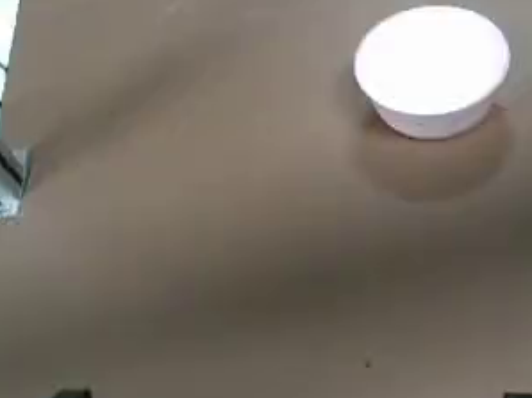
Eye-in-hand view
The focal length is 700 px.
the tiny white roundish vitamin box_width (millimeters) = 118
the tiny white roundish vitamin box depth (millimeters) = 548
